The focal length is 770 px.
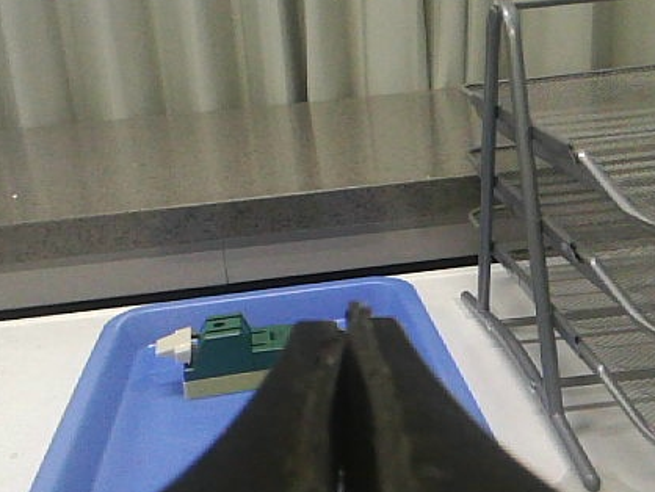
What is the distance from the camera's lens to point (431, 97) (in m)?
1.174

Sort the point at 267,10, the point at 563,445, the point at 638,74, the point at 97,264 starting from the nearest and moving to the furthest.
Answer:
the point at 563,445, the point at 638,74, the point at 97,264, the point at 267,10

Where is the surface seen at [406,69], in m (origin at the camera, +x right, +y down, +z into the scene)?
(0.128, -0.285, 1.223)

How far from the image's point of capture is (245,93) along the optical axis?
1245 mm

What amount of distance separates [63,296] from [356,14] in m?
0.662

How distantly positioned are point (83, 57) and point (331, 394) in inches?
48.19

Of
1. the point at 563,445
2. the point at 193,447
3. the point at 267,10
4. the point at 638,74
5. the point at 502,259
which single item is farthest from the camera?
the point at 267,10

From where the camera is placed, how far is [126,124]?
1.187 metres

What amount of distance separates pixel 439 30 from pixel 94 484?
934 mm

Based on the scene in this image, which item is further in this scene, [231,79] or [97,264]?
[231,79]

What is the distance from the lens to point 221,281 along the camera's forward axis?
77.3cm

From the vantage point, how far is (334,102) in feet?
3.971

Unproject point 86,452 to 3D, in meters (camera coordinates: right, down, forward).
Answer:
(-0.151, 0.129, 0.500)

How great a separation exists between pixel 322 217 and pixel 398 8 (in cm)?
56.8

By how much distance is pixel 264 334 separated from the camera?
59.7cm

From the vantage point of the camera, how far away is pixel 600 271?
1.334 ft

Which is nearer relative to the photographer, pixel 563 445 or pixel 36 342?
pixel 563 445

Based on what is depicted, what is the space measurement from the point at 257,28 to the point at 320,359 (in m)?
1.148

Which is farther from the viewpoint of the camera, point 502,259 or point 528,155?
point 502,259

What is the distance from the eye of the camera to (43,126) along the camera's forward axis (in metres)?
1.238

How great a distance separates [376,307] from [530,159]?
24.8cm

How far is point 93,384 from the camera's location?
0.558 m

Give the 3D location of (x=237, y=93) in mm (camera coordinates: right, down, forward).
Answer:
(-148, -250, 1246)
